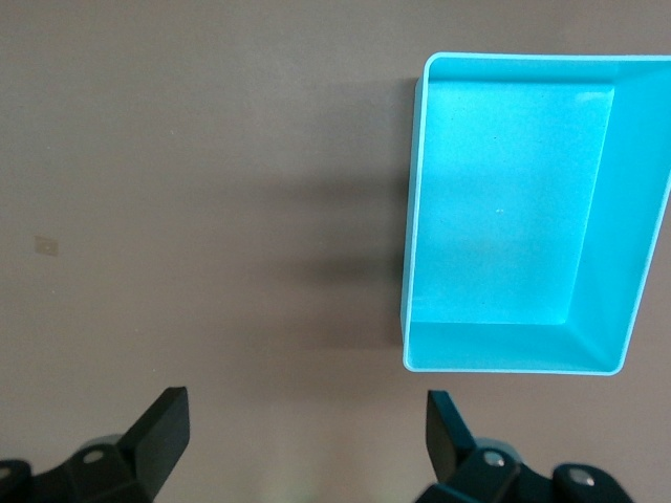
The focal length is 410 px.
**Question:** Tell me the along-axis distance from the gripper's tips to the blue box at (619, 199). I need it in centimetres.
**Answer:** 28.6 centimeters

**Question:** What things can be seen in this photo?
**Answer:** A bright blue open-topped bin sits on a plain greyish-brown surface, with two black gripper fingers at the bottom edge.

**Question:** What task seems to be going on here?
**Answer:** Unclear, possibly reaching for an empty bin

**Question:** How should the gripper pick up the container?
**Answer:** Pinch one of its thin side walls at the rim, with one finger inside and one outside, and lift slowly to keep it level.

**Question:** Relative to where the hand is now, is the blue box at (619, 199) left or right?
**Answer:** right

